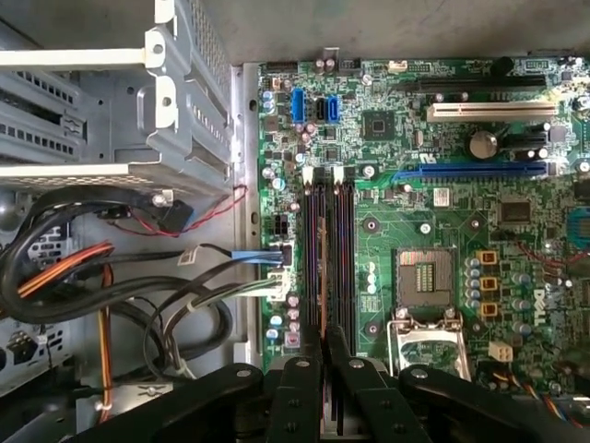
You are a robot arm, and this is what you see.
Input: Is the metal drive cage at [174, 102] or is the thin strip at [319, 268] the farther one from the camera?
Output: The thin strip, by depth.
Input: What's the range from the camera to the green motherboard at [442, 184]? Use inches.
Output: That's 10.3 in.
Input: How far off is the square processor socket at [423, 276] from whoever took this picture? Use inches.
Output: I'd estimate 10.3 in.
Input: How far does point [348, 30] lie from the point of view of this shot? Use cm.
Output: It's 22.8 cm away.
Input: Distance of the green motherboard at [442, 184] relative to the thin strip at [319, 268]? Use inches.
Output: Around 4.3 in, point to point.
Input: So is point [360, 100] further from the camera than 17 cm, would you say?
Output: Yes
